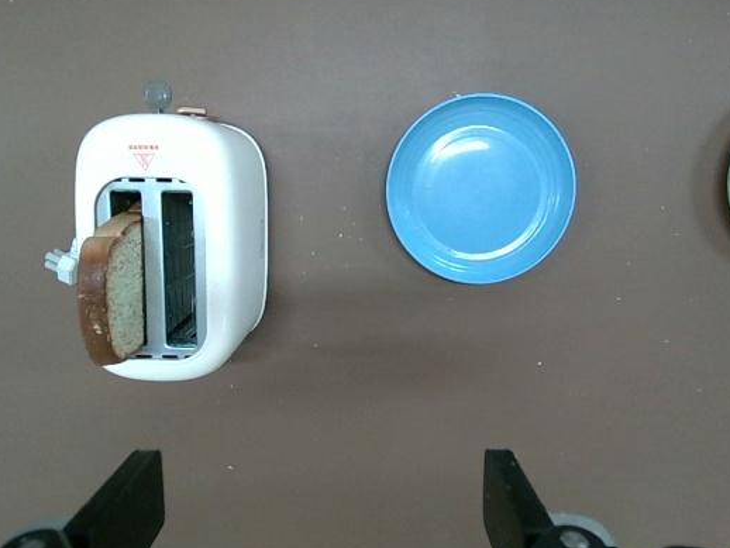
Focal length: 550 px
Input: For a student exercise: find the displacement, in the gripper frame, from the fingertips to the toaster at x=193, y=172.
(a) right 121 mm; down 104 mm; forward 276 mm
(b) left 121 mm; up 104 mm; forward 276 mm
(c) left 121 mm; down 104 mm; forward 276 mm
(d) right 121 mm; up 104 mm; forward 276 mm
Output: b
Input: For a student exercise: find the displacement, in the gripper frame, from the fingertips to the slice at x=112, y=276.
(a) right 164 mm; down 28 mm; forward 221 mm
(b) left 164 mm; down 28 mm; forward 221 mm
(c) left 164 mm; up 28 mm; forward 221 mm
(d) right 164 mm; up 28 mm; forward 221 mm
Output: c
